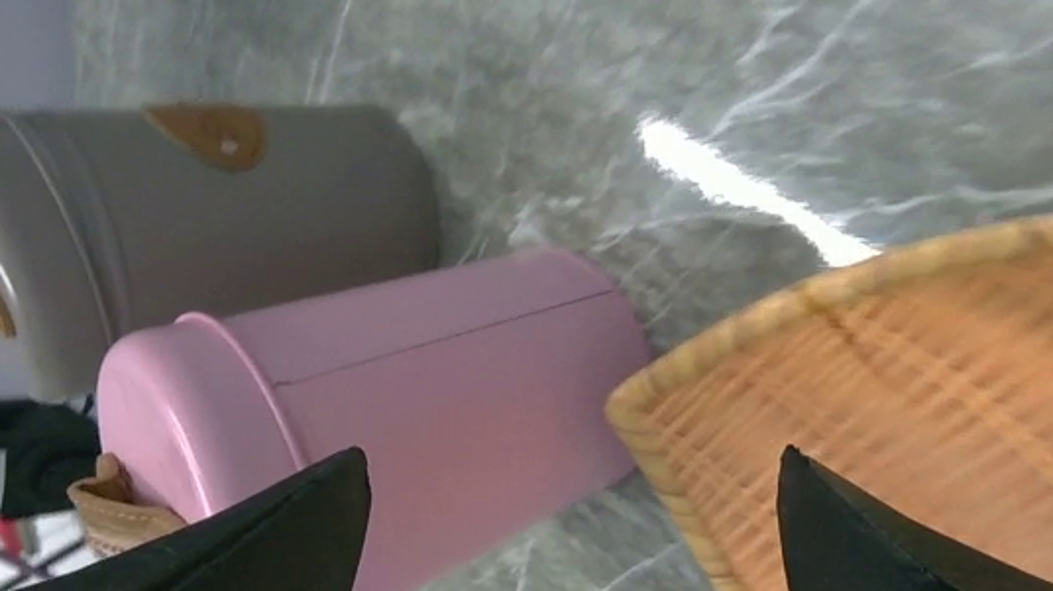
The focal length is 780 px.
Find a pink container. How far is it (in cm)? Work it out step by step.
Pixel: (470, 376)
Edges: (355, 289), (411, 590)
Apparent size = √((411 - 355)² + (590 - 289)²) = 306 px
True size ≈ 9.5 cm
Depth = focal length · true size / apparent size = 780 · 9.5 / 306 = 24.2 cm
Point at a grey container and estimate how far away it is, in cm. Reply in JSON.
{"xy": [103, 224], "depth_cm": 25.6}
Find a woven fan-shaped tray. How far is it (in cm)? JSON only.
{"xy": [1002, 377], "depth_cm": 19.6}
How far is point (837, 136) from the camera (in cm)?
22.3
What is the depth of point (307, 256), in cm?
31.4
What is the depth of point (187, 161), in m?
0.284
